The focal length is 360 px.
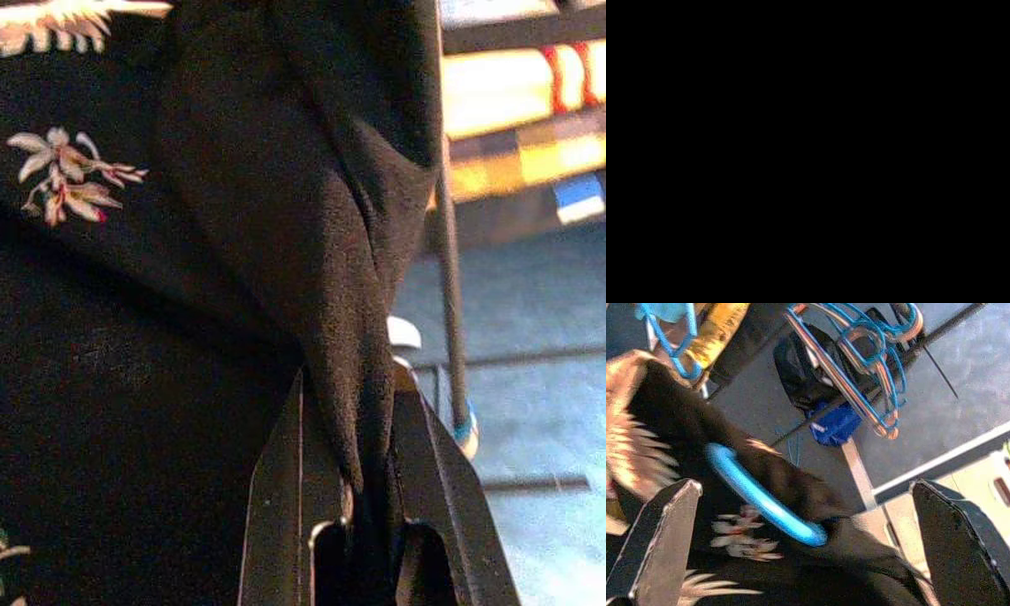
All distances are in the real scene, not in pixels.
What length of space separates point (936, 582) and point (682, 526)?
70 millimetres

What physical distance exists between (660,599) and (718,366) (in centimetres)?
53.1

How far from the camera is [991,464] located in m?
1.181

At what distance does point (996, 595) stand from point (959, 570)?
0.013 metres

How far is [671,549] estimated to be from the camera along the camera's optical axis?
0.274 feet

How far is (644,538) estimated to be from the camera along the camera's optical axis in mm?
75

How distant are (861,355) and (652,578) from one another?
64.4 centimetres

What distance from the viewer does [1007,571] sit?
0.242 feet

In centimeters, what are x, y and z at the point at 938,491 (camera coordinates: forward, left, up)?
(10.3, -3.6, -1.0)

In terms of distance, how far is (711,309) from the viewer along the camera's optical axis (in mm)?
479

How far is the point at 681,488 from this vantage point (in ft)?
0.302

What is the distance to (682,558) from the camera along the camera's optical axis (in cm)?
9.2

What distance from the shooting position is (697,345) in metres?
0.505

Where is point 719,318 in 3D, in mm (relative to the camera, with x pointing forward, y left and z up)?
(487, 123, 190)

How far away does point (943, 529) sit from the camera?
9.6cm

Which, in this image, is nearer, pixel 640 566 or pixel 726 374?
pixel 640 566

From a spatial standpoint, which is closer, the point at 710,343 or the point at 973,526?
the point at 973,526

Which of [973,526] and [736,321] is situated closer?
[973,526]

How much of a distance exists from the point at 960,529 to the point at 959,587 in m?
0.013

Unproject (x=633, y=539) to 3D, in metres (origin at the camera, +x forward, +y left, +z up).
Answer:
(0.074, 0.037, -0.018)
